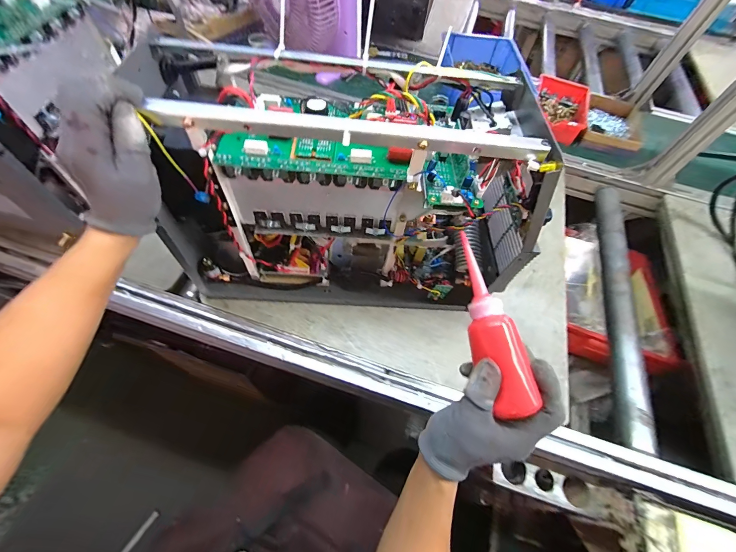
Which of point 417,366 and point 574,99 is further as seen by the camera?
point 574,99

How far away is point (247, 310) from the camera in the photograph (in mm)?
503

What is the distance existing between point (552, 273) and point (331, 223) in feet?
1.409

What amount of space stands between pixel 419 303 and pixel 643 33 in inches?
64.07

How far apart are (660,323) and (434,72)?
29.89 inches

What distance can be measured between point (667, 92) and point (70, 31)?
183.9cm

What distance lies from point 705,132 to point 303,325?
2.824 feet

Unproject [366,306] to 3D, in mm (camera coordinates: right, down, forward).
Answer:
(-2, 50, 534)

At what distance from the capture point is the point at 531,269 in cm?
59.6

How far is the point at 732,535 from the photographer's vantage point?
0.375 m

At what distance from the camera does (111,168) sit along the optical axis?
0.266m

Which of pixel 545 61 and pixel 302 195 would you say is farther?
pixel 545 61

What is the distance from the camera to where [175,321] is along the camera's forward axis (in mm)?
492

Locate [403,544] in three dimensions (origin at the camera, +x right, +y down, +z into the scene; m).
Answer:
(0.034, 0.258, 0.306)

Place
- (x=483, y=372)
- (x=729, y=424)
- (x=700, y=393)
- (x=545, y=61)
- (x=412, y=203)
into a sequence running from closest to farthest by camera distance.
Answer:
1. (x=483, y=372)
2. (x=412, y=203)
3. (x=729, y=424)
4. (x=700, y=393)
5. (x=545, y=61)

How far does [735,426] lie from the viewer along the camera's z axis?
1.535ft

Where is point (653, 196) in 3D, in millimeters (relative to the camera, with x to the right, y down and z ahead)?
(684, -190, 761)

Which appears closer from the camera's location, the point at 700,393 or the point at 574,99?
the point at 700,393

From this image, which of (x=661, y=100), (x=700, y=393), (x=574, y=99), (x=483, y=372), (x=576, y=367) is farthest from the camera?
(x=661, y=100)

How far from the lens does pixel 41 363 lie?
28.3cm

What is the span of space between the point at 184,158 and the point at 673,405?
873 millimetres

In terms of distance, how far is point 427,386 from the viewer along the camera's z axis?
470mm

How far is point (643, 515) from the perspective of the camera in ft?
1.299
